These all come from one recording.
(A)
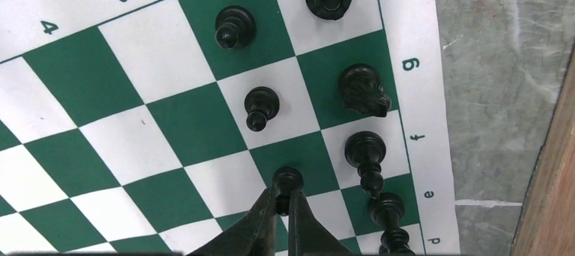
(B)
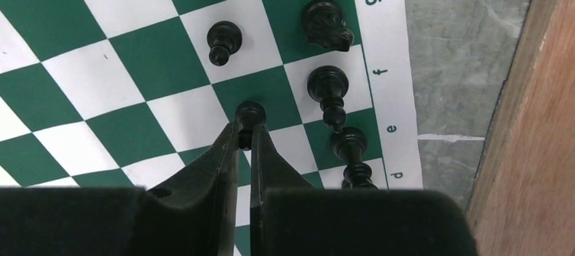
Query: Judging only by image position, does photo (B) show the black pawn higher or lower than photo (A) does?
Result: higher
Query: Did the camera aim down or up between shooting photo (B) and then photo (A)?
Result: up
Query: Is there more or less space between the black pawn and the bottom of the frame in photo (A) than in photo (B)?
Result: less
